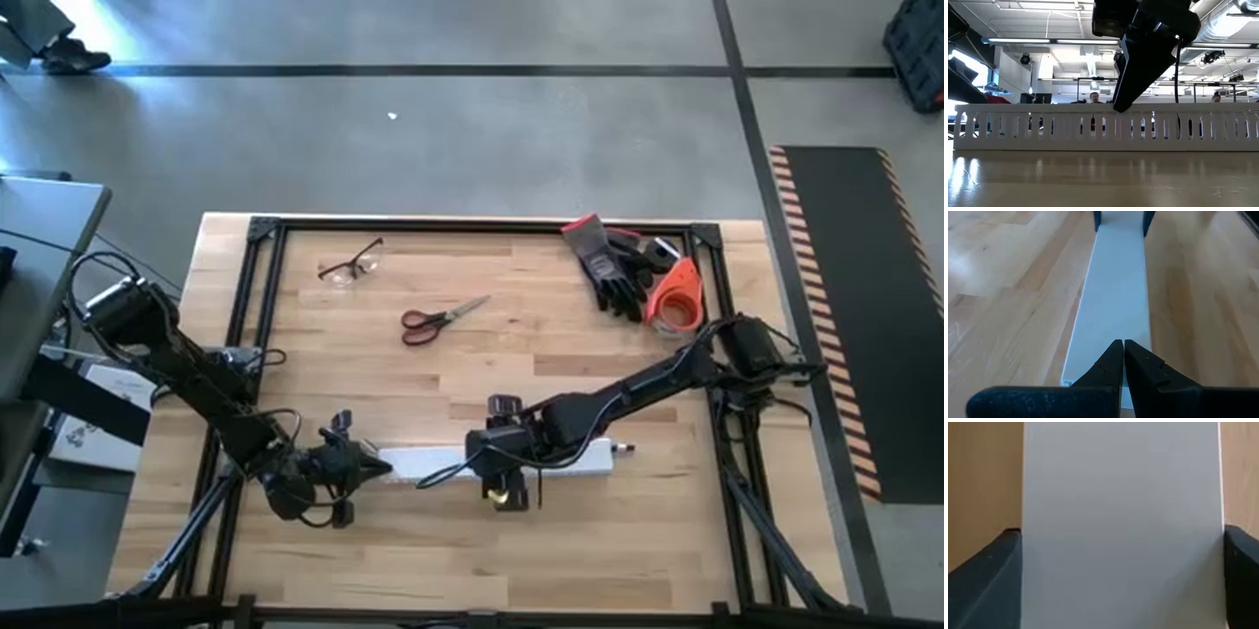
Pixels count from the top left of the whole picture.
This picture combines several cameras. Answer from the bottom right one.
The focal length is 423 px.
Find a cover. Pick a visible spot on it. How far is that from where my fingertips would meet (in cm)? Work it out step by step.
Where the fingertips would meet: pixel (1125, 551), depth ~ 10.9 cm
Cover: pixel (1119, 478), depth ~ 9.7 cm
Forward = object depth - fingertip depth = 9.7 - 10.9 = -1.2 cm
Right of the fingertips ~ -0.3 cm
Down from the fingertips ~ -1.9 cm
Straight-line distance = sqrt(forward**2 + right**2 + down**2) = sqrt((-1.2)**2 + (-0.3)**2 + (-1.9)**2) = 2.3 cm
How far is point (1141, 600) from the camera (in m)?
0.09
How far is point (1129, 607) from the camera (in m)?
0.09
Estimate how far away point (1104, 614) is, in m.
0.09
